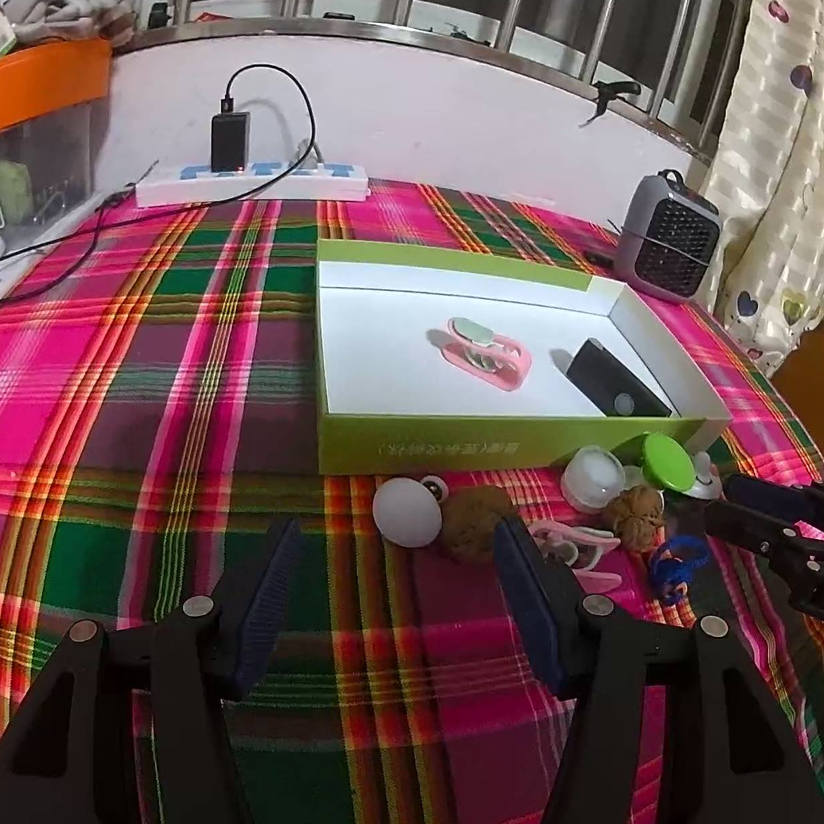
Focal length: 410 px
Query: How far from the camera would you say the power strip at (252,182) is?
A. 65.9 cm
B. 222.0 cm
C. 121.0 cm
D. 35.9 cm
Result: D.
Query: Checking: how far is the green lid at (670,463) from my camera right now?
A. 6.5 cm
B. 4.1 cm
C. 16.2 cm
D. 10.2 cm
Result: C.
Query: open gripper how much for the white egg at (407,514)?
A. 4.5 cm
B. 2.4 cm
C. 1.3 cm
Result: B.
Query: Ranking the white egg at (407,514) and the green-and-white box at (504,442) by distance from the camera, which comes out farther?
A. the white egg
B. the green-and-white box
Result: B.
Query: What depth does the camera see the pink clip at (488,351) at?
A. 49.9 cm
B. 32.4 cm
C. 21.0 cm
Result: C.
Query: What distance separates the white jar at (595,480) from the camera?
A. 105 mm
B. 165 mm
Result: B.
